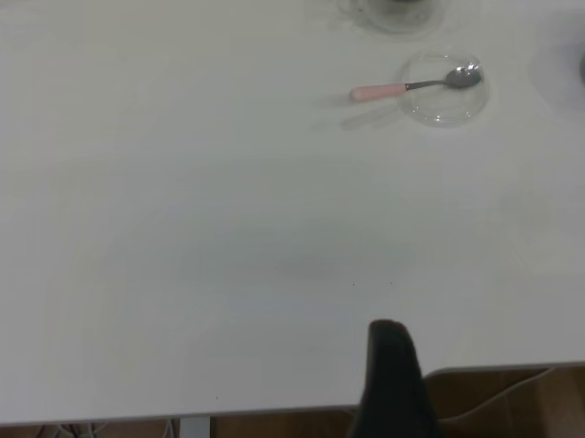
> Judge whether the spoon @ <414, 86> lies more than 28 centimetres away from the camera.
yes
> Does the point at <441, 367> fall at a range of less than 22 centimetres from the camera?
no
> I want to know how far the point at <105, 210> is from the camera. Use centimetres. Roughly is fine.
Maybe 53 centimetres.
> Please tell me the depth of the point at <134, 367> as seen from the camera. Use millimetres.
Roughly 470 millimetres.
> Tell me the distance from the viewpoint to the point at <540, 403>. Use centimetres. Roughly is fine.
About 110 centimetres.
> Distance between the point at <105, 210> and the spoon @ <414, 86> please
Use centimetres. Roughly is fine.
I'd say 32 centimetres.
